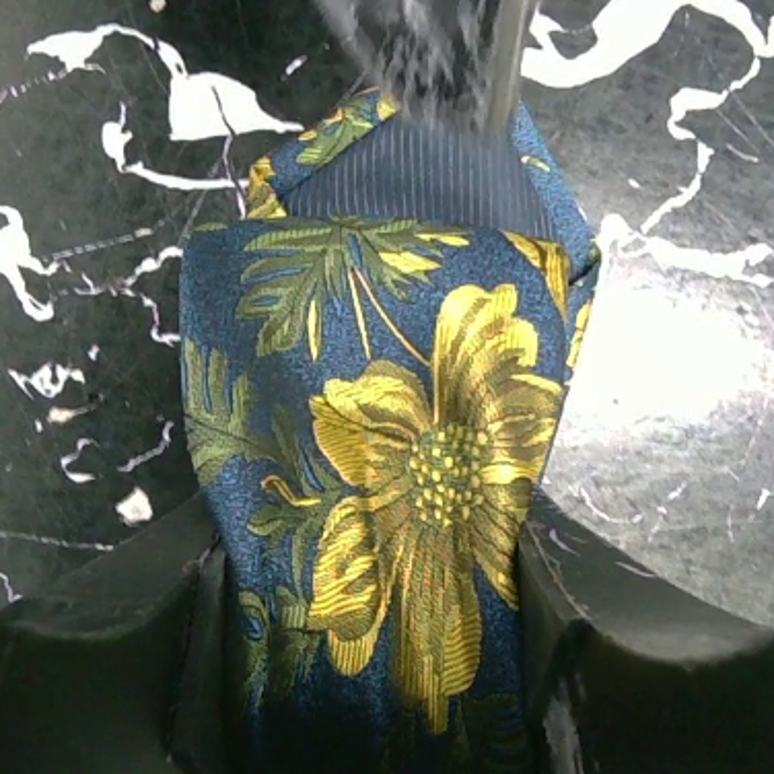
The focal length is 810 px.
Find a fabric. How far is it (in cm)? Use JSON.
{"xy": [379, 357], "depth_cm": 10.4}
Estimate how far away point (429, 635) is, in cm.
9.7
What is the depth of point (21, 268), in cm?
15.6
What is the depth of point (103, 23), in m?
0.16
